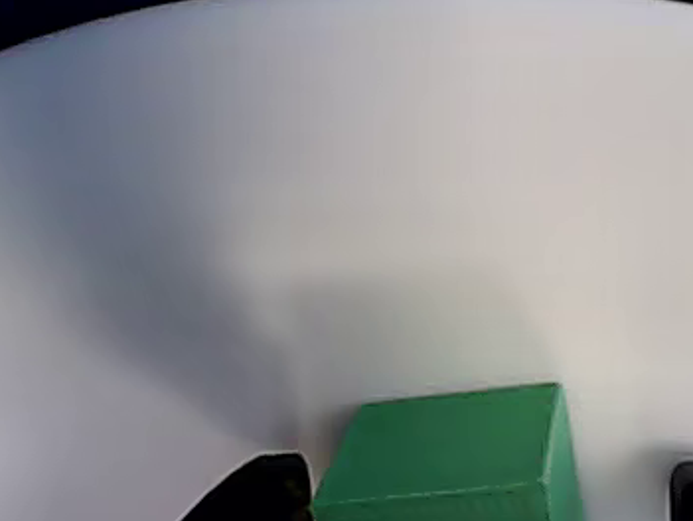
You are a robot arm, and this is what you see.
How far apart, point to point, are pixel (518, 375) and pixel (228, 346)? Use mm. 31 mm
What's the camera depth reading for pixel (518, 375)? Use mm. 107 mm
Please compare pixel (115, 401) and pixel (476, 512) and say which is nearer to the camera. pixel (476, 512)
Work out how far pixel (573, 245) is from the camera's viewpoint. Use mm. 100 mm
